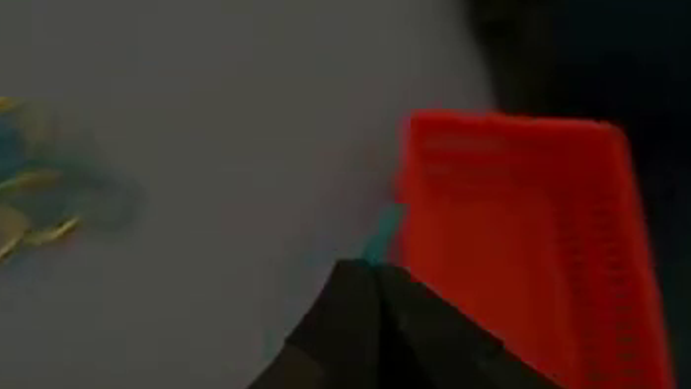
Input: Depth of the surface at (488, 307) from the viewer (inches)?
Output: ~12.4 inches
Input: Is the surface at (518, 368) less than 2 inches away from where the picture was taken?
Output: no
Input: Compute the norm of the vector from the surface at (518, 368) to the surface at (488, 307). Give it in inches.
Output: ~9.9 inches
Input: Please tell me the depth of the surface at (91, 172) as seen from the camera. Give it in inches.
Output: ~12.3 inches
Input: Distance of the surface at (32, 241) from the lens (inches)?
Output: ~11.6 inches
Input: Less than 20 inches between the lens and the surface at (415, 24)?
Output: yes
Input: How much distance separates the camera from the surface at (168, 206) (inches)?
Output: ~12.4 inches
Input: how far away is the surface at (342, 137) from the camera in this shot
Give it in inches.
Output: ~13.7 inches
